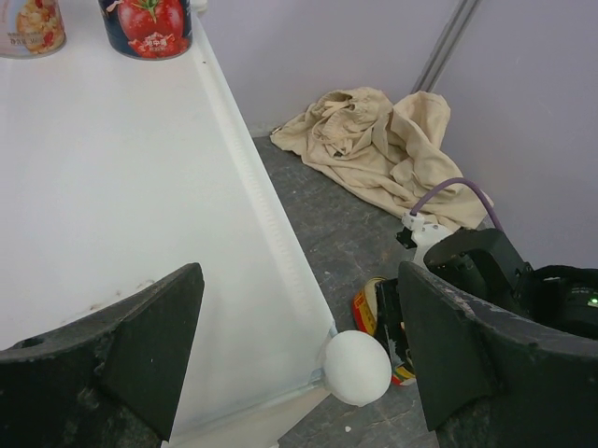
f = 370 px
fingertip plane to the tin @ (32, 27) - 20 cm
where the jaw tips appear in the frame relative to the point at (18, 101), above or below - below
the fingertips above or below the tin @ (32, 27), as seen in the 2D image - below
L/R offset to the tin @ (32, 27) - left 20 cm
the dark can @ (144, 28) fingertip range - 26 cm
